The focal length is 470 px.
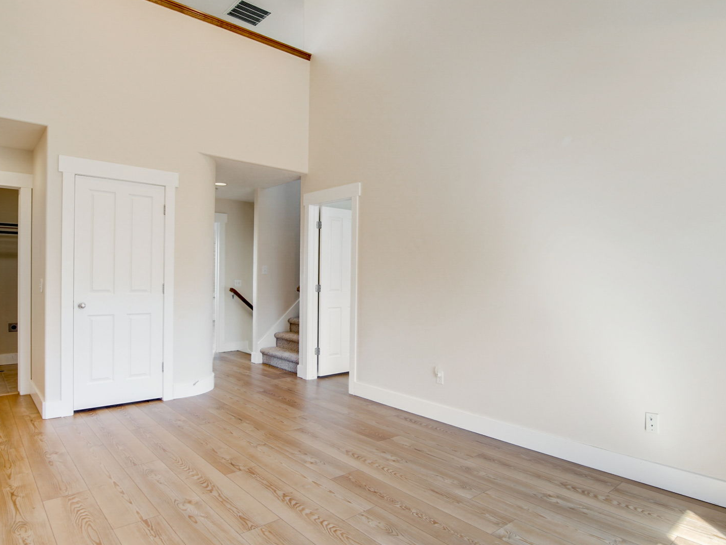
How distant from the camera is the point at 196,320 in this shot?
458 centimetres

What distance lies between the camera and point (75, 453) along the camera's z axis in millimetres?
3102

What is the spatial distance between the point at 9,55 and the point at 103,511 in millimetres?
3375

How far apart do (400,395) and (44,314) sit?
3.13m

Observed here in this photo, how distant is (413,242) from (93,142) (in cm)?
287

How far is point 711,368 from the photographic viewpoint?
2570 millimetres

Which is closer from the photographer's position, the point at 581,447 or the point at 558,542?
the point at 558,542

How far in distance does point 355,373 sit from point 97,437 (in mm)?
2312

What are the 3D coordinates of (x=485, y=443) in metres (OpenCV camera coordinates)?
(0.90, 1.25, 3.43)

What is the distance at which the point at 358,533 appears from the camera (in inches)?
86.1

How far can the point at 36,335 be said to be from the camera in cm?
430

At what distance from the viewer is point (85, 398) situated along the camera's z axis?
13.1 feet

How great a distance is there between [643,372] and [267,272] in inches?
184

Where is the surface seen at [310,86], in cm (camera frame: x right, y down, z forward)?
(-60, -211, 537)

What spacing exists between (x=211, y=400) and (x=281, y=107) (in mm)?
3139

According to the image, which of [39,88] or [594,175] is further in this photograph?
[39,88]

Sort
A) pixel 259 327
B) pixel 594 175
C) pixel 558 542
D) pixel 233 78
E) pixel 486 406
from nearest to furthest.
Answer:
pixel 558 542 < pixel 594 175 < pixel 486 406 < pixel 233 78 < pixel 259 327

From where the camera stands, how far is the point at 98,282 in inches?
159

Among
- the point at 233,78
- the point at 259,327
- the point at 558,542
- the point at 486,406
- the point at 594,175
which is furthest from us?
the point at 259,327

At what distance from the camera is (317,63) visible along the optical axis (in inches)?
209

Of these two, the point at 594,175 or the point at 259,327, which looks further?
the point at 259,327

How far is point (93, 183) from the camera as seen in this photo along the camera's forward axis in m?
4.00

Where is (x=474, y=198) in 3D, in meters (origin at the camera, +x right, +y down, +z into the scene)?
(0.88, -0.58, 3.71)
